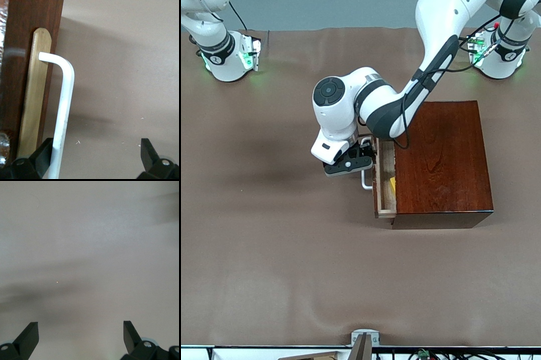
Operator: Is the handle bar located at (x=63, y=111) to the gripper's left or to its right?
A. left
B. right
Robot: A
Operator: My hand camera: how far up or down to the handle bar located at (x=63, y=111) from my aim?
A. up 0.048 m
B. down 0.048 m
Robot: A
